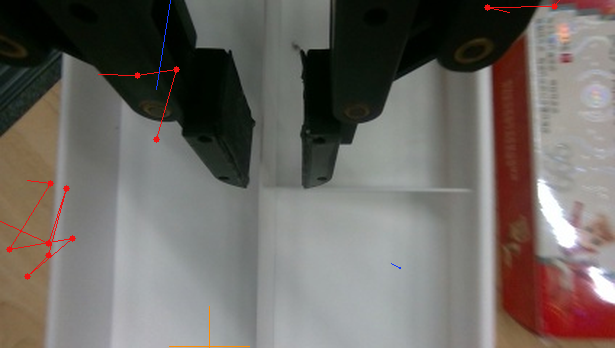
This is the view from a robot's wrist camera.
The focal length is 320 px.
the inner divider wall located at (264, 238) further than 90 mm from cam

Yes.

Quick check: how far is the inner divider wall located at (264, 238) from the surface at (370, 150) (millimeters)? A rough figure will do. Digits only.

61

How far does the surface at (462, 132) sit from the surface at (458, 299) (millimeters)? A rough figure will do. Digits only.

70

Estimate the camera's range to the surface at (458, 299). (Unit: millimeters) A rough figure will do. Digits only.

131

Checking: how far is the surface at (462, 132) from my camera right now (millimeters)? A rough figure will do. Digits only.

133

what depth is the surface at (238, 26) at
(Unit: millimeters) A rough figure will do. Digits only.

142

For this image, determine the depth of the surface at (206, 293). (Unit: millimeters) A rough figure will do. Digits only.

143

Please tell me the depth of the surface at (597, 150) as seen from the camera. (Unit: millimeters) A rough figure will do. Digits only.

107

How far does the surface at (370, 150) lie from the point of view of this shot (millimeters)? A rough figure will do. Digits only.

139

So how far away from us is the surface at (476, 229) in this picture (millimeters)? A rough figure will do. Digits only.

124

